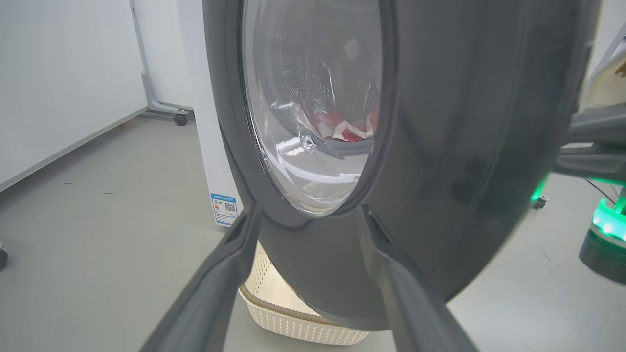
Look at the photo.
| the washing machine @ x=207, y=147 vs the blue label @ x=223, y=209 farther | The blue label |
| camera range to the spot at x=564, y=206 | 97.8 cm |
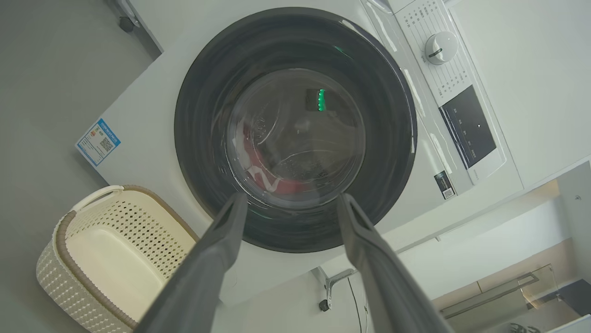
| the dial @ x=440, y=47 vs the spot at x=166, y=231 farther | The spot at x=166, y=231 |
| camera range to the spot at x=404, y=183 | 43.8 cm |
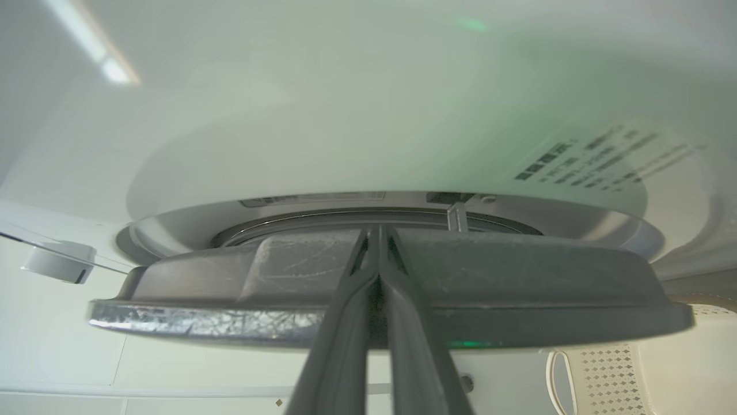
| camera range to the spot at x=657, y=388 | 38.4 cm |
